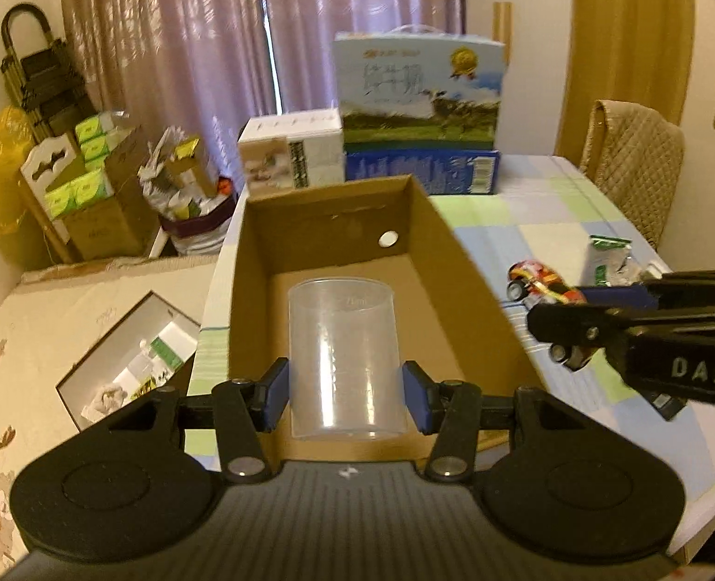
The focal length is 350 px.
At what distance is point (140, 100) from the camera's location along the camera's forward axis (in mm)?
1267

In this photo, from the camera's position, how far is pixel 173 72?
3.961 feet

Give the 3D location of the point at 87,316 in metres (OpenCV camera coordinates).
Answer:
(-0.820, 0.084, 0.817)

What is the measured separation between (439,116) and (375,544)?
0.588m

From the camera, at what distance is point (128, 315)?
0.668 meters

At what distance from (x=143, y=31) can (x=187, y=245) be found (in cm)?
111.4

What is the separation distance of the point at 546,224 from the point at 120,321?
35.73 inches

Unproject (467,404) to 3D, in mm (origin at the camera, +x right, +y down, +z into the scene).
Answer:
(30, 32, 89)

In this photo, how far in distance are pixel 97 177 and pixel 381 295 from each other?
1066 mm

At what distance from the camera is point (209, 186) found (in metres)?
1.065

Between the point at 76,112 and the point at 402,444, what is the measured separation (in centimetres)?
199.9

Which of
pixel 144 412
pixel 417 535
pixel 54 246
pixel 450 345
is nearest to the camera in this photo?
pixel 417 535

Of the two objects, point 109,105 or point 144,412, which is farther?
point 109,105

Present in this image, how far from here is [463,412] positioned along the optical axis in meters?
0.084

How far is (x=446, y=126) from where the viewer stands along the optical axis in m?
0.527

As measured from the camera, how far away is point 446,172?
585 mm

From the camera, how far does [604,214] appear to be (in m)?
0.572

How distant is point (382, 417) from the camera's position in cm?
13.1

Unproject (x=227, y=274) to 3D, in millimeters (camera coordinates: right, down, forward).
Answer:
(-195, -24, 496)

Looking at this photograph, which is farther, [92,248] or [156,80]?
[156,80]

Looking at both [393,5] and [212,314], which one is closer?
[212,314]

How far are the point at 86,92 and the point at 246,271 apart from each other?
1.855 meters

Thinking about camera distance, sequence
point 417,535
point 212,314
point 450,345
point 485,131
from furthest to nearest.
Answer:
point 485,131 > point 212,314 > point 450,345 > point 417,535
